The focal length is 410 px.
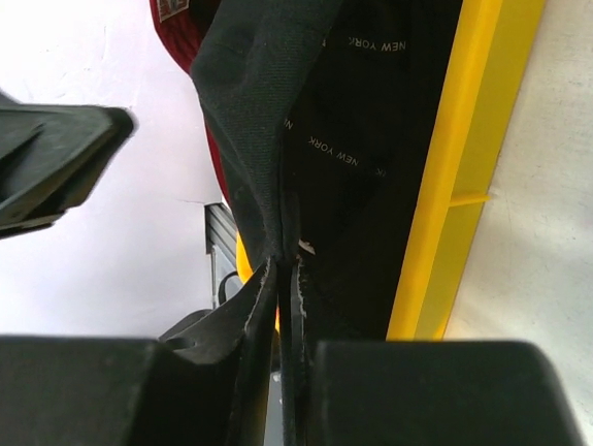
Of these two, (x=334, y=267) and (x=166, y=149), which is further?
(x=166, y=149)

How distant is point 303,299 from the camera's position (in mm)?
103

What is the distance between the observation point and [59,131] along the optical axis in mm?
210

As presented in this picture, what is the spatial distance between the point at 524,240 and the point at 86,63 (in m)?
0.570

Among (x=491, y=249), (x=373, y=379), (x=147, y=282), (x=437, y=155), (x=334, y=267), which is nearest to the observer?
(x=373, y=379)

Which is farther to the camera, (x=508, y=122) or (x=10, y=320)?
(x=10, y=320)

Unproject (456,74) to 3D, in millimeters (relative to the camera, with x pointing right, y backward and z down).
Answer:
(69, -173, -64)

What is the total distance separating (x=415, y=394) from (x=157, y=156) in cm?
66.4

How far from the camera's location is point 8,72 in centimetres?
50.9

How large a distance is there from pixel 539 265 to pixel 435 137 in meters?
0.096

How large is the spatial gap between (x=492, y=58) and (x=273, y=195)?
0.404 feet

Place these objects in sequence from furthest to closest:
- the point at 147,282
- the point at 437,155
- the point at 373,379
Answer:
the point at 147,282, the point at 437,155, the point at 373,379

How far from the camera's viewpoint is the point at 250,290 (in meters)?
0.114

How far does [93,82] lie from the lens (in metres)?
0.558

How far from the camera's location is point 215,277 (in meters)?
0.775

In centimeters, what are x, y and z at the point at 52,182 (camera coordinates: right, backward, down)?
(-12.8, -21.2, -2.1)

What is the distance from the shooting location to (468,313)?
261mm

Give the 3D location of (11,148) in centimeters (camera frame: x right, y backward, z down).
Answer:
(-14.8, -20.9, -3.9)

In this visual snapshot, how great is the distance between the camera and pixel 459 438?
0.097 ft

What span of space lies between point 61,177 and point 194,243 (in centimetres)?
53.4

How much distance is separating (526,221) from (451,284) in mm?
61

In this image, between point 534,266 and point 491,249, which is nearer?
point 534,266

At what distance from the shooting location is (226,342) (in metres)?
0.077
